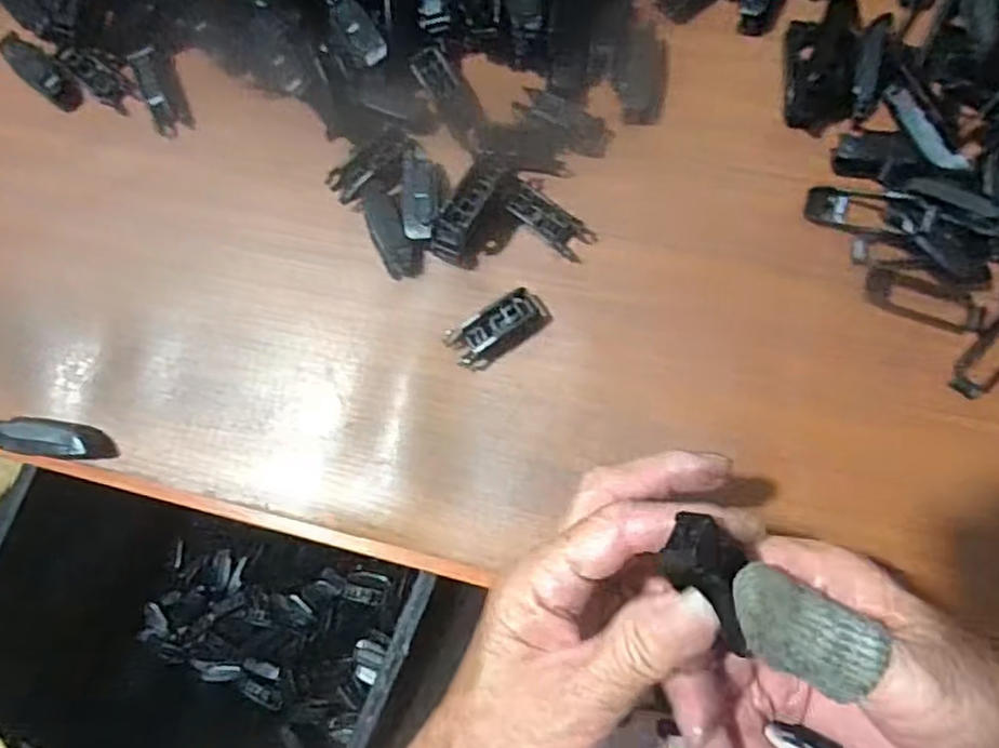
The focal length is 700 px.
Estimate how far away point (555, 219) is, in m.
0.350
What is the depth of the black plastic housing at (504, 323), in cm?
34.9
